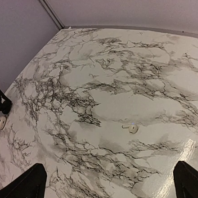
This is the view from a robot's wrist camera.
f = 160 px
The TCP must translate sideways to align with the small white earbud seen at column 130, row 128, by 0.039 metres to the right.
The forward offset of the small white earbud seen at column 130, row 128 from the gripper's fingertips along the approach axis is 0.166 metres.
